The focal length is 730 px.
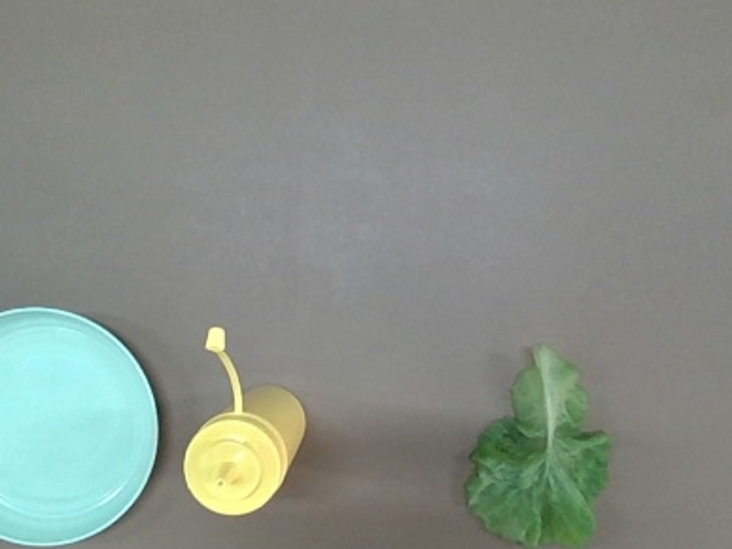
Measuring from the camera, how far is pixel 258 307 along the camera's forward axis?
0.62m

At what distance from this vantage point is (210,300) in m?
0.62

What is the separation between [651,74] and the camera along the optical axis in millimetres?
618

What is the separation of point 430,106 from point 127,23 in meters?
0.26

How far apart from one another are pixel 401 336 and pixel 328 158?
0.526 ft

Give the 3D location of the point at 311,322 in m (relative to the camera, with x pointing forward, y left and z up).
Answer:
(0.616, 0.046, -0.041)

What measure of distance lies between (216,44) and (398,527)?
433 mm

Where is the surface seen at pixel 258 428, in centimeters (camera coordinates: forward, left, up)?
(44.8, 6.7, -9.6)

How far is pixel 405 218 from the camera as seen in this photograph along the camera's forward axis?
0.62m

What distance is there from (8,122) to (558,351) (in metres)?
0.50

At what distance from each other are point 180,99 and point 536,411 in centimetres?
39.2

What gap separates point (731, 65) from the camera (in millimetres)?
617

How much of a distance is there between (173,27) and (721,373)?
1.782ft

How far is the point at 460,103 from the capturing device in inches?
24.37

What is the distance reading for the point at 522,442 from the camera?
0.60 metres

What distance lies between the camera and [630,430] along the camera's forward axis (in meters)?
0.61

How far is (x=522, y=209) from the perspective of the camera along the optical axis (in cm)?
61.6

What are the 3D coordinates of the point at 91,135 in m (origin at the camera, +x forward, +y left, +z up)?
(0.623, 0.230, 0.116)
